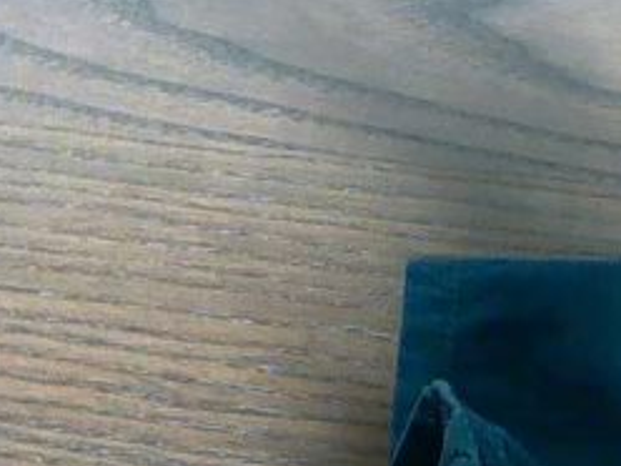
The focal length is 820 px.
Input: Please compare the spot at (191, 326) and the spot at (136, 3) and say which is nearer to the camera.
Output: the spot at (191, 326)
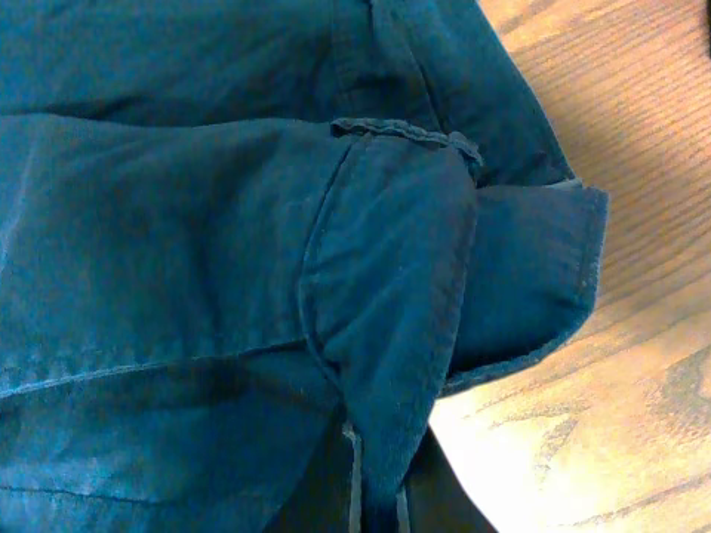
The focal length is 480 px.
Input: Please compare the spot at (341, 504) and the spot at (634, 453) and say which is nearer to the camera.
Output: the spot at (341, 504)
